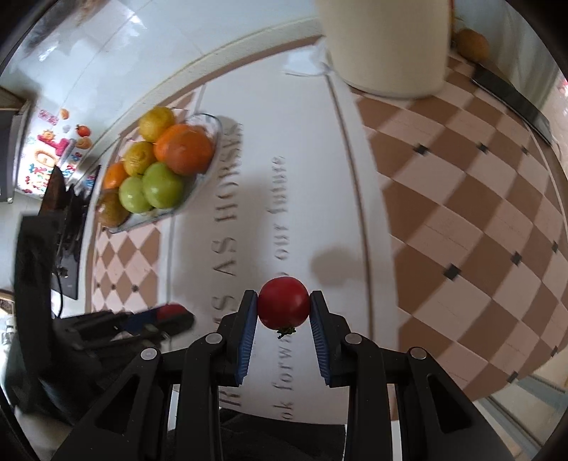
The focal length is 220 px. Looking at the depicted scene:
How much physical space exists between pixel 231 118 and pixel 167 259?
215 mm

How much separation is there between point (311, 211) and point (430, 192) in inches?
4.53

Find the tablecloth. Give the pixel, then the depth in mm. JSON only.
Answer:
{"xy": [302, 177], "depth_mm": 212}

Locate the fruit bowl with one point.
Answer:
(209, 129)

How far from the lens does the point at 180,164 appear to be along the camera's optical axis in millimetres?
204

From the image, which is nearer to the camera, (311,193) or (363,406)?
(363,406)

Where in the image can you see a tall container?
[387, 46]

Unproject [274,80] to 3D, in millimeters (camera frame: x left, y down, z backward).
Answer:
(13, -242, -267)

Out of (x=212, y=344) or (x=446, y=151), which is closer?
(x=212, y=344)

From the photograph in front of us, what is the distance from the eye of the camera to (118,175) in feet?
0.919

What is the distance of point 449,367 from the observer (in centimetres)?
12.2

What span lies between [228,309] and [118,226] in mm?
247

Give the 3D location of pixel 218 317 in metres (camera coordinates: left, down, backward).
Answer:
(0.066, 0.079, -0.210)

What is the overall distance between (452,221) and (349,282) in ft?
0.361

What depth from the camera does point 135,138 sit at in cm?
39.9

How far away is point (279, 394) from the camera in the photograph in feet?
0.555

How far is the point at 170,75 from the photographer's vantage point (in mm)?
335

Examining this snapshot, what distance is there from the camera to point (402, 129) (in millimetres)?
184

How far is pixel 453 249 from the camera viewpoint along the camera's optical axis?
0.479 ft

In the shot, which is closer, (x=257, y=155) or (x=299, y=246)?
(x=299, y=246)
